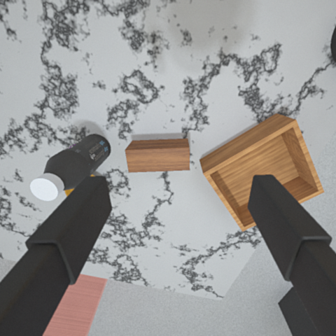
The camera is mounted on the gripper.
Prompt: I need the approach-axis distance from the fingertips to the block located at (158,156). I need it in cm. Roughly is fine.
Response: 21 centimeters

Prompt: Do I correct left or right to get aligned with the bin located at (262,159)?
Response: Right

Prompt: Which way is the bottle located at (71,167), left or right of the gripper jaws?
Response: Left

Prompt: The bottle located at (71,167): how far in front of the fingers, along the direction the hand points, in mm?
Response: 146 millimeters

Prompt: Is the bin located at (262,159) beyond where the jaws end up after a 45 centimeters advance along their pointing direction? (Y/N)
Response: N

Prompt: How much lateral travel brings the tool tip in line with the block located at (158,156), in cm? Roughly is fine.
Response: 3 centimeters left

